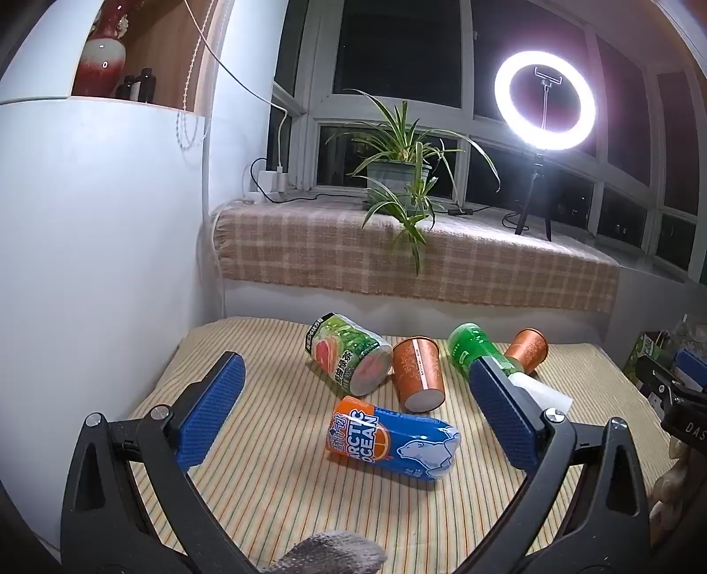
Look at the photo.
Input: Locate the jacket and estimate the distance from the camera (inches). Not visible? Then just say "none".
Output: none
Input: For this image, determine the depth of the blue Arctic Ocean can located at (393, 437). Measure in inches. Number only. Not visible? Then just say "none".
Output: 8.7
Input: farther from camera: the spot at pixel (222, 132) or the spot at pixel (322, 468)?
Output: spot at pixel (222, 132)
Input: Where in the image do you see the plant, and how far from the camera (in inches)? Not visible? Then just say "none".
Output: (400, 177), 21.4 in
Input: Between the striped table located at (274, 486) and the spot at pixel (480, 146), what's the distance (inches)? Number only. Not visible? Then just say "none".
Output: 54.5
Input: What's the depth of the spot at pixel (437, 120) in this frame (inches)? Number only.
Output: 40.2
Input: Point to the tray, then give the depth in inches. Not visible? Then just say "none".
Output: none
